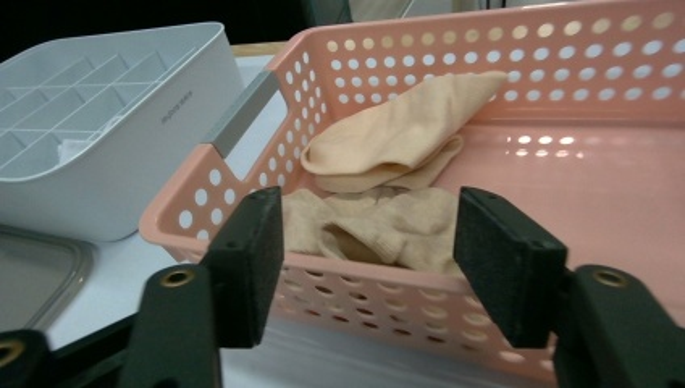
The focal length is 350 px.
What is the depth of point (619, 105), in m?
0.24
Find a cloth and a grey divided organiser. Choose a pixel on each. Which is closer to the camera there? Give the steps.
Cloth: at (396, 141), depth ≈ 22.9 cm
Grey divided organiser: at (115, 99), depth ≈ 36.8 cm
Compare the depths: 22.9 < 36.8
Answer: cloth
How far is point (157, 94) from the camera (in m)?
0.28
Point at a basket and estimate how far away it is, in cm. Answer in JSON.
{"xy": [574, 139], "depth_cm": 24.5}
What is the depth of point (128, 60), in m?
0.44
